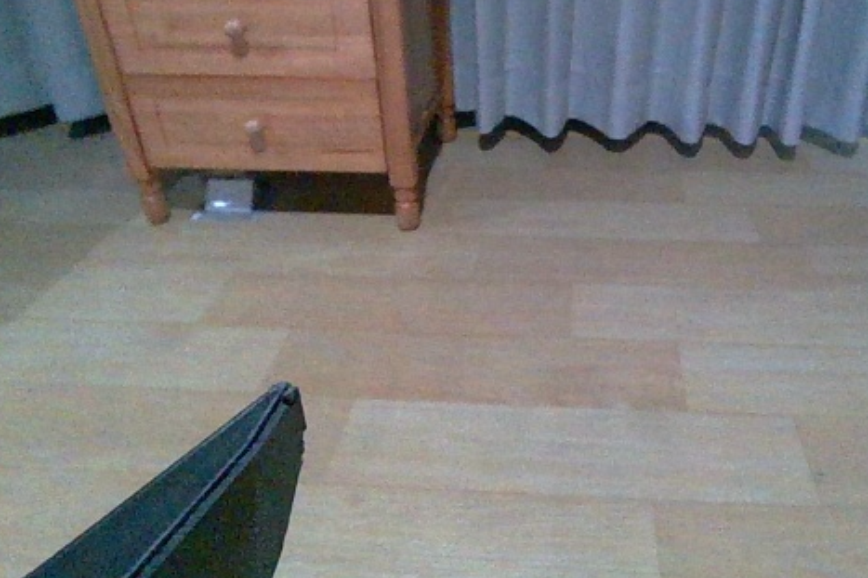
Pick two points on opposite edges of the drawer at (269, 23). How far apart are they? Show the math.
Real size ≈ 35.2 cm
Endpoints: (106, 20), (368, 25)
Apparent size = √((368 − 106)² + (25 − 20)²) = 262 px
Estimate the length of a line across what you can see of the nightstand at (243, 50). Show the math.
Real size ≈ 54.5 cm
Endpoints: (91, 54), (448, 46)
Apparent size = √((448 − 91)² + (54 − 46)²) = 357 px
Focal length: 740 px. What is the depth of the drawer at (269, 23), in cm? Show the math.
Distance = focal length × real size ÷ apparent size = 740 × 35.2 ÷ 262 = 99.4 cm
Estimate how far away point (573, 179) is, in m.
1.35
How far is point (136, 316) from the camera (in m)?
1.02
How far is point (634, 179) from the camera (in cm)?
135.4
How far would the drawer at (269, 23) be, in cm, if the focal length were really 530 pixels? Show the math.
Distance = focal length × real size ÷ apparent size = 530 × 35.2 ÷ 262 = 71.2 cm
